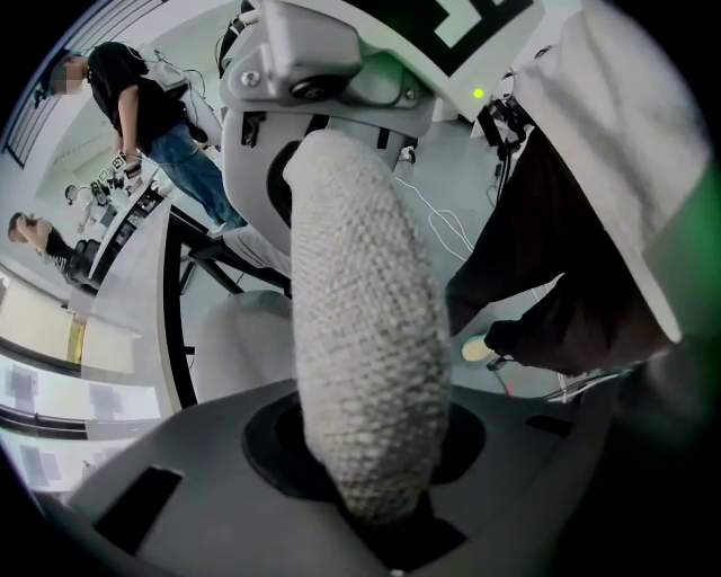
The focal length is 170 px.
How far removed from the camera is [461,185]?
1167mm

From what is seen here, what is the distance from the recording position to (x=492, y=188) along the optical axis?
1.12 metres

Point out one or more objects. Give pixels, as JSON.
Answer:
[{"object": "chair", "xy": [242, 347]}]

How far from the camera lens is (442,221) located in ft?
3.47

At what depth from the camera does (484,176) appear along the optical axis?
119.0 centimetres

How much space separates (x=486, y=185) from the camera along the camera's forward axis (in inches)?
45.10

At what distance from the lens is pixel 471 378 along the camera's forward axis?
71.1cm

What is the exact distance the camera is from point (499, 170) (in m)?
1.17

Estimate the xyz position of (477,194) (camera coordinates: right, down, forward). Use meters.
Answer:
(0.940, -0.767, 1.115)

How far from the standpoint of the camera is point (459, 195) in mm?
1129

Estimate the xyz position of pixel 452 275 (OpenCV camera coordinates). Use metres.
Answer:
(0.530, -0.078, 0.915)

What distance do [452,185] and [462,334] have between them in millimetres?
1176
